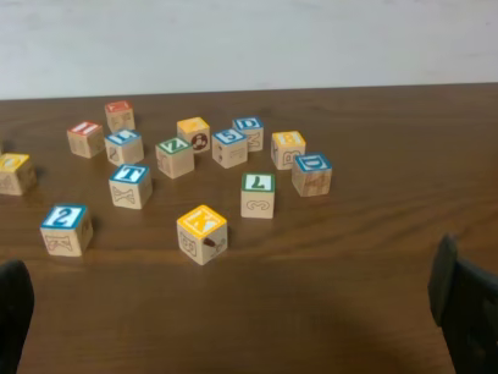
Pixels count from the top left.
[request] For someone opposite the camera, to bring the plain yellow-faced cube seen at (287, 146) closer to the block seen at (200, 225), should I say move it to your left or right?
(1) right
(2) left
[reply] 1
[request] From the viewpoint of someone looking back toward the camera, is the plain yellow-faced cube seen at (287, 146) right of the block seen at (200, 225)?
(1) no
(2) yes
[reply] 1
